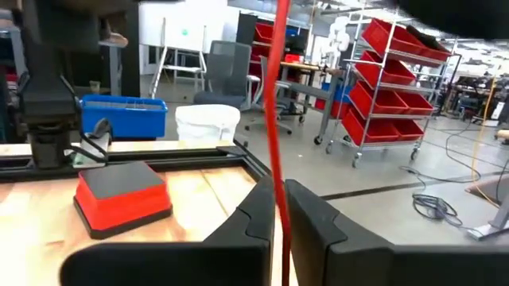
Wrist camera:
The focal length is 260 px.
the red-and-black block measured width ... 12.4 cm
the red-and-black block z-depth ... 34.0 cm
